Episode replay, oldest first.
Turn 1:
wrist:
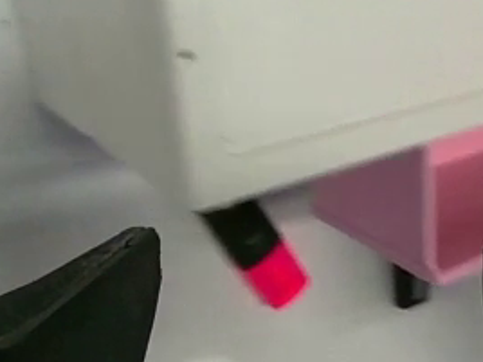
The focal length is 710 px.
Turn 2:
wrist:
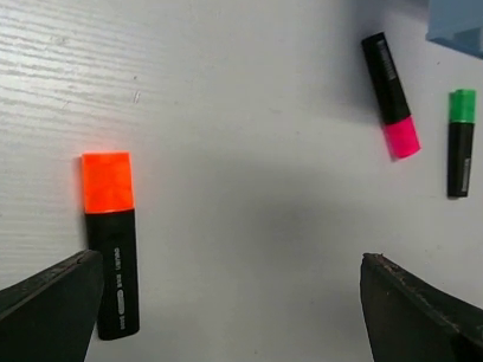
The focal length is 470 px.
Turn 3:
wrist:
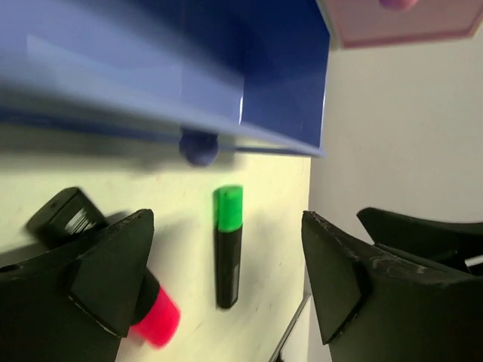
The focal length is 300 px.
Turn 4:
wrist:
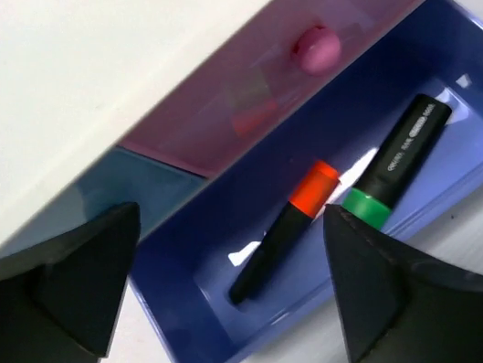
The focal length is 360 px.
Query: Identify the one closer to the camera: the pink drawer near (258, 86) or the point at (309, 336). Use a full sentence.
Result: Looking at the pink drawer near (258, 86) and the point at (309, 336), what sits nearer the lens is the pink drawer near (258, 86).
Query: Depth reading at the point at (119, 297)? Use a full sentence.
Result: The camera is separated from the point at (119, 297) by 13.2 cm.
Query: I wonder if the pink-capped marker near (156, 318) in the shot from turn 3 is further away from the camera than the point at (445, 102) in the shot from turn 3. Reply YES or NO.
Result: NO
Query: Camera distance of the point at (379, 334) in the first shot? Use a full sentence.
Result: The distance from the camera to the point at (379, 334) in the first shot is 43.1 cm.
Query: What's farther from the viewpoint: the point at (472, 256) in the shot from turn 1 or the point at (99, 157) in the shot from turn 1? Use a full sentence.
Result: Of the pair the point at (472, 256) in the shot from turn 1 and the point at (99, 157) in the shot from turn 1, the one farther out is the point at (99, 157) in the shot from turn 1.
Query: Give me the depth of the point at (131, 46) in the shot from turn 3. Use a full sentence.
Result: The point at (131, 46) in the shot from turn 3 appears at a camera distance of 14.8 cm.
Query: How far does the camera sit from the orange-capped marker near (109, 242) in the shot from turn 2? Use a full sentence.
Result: Seen from the camera, the orange-capped marker near (109, 242) in the shot from turn 2 lies at a depth of 25.1 cm.
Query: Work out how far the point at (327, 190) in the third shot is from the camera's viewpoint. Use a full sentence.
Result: From the lens, the point at (327, 190) in the third shot is about 56.0 cm away.
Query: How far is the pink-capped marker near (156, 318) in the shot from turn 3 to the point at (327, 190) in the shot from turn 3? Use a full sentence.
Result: Going straight from the pink-capped marker near (156, 318) in the shot from turn 3 to the point at (327, 190) in the shot from turn 3 covers 45.8 cm.
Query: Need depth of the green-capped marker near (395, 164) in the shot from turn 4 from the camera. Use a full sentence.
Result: The camera is separated from the green-capped marker near (395, 164) in the shot from turn 4 by 21.7 cm.
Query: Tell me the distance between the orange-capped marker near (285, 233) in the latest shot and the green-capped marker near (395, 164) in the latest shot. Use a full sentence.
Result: The Euclidean distance from the orange-capped marker near (285, 233) in the latest shot to the green-capped marker near (395, 164) in the latest shot measures 8.1 cm.
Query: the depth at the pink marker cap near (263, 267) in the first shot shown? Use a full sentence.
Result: From where the picture was taken, the pink marker cap near (263, 267) in the first shot shown is about 36.0 cm away.
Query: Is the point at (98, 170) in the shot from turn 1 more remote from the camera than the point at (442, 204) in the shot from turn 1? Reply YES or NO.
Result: YES
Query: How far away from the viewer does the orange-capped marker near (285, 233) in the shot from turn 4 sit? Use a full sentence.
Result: The z-distance from the camera to the orange-capped marker near (285, 233) in the shot from turn 4 is 23.7 cm.
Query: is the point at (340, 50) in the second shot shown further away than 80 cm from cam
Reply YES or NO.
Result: NO
